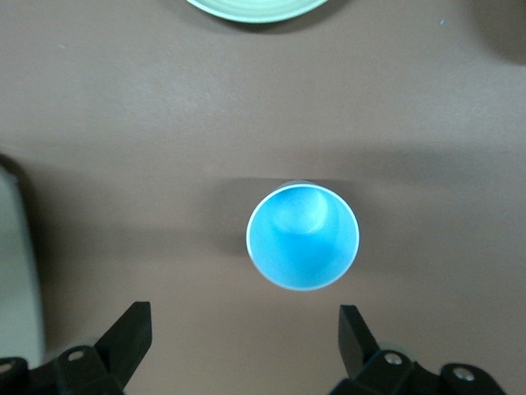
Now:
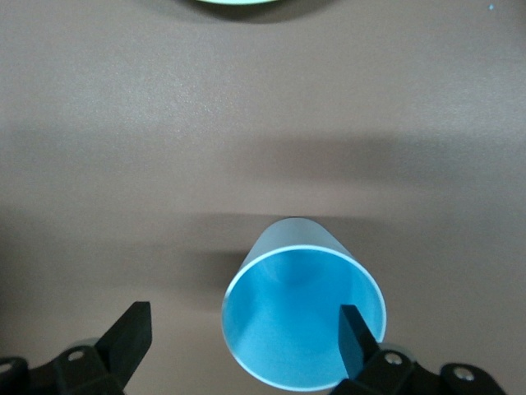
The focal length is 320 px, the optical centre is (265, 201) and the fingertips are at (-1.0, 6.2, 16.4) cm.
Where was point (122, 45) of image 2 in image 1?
[170, 51]
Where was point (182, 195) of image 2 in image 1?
[213, 164]
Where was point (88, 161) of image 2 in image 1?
[142, 138]
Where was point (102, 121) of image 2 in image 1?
[154, 107]
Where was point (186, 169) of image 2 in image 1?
[216, 143]
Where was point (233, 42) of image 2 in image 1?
[252, 48]
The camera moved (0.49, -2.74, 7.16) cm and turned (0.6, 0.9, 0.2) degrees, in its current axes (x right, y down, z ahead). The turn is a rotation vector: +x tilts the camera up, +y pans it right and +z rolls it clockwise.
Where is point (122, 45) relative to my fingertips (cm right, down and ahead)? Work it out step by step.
Same point in image 1: (170, 51)
Lens distortion: small
Without the rotation = (170, 51) rotated by (-0.6, -0.9, -0.2) degrees = (164, 55)
Disparity in x = 164 - 122 = 42 px
Pixels from centre = 164 - 265 = -101 px
Depth = (focal length * move right - pixels from centre * move ahead) / disparity = (320 * 0.49 - (-101) * 7.16) / 42 = (156.8 - (-723.16)) / 42 = 879.96 / 42 = 21.0 cm
Right of the camera = (x - centre x) * depth / focal length = (122 - 265) * 21.0 / 320 = -9.4 cm
Down from the camera = (y - centre y) * depth / focal length = (45 - 201) * 21.0 / 320 = -10.2 cm
From the fingertips = (right, down, depth) - fingertips = (-9.4, -10.2, 21.0) - (-1.0, 6.2, 16.4) = (-8.4, -16.4, 4.6) cm
Between the fingers? no
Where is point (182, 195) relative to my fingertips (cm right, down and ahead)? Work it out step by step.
Same point in image 1: (213, 164)
Lens distortion: small
Without the rotation = (213, 164) rotated by (-0.6, -0.9, -0.2) degrees = (208, 167)
Disparity in y = 167 - 195 = -28 px
Pixels from centre = 167 - 201 = -34 px
Depth = (focal length * move down - pixels from centre * move ahead) / disparity = (320 * (-2.74) - (-34) * 7.16) / (-28) = (-876.8 - (-243.44)) / (-28) = -633.36 / (-28) = 22.6 cm
Right of the camera = (x - centre x) * depth / focal length = (182 - 265) * 22.6 / 320 = -5.9 cm
Down from the camera = (y - centre y) * depth / focal length = (195 - 201) * 22.6 / 320 = -0.4 cm
From the fingertips = (right, down, depth) - fingertips = (-5.9, -0.4, 22.6) - (-1.0, 6.2, 16.4) = (-4.9, -6.6, 6.2) cm
Between the fingers? no
